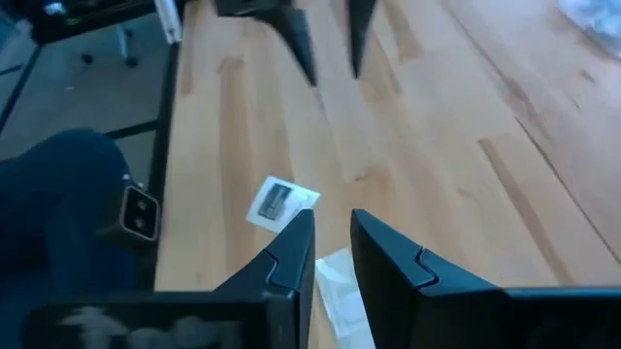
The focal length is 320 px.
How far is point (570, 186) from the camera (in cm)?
25.8
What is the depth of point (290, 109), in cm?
36.4
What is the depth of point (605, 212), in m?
0.24
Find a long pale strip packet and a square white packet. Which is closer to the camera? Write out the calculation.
Long pale strip packet: pixel (340, 284), depth ≈ 25.1 cm
Square white packet: pixel (279, 203), depth ≈ 30.0 cm
Compare the depths: 25.1 < 30.0
Closer to the camera: long pale strip packet
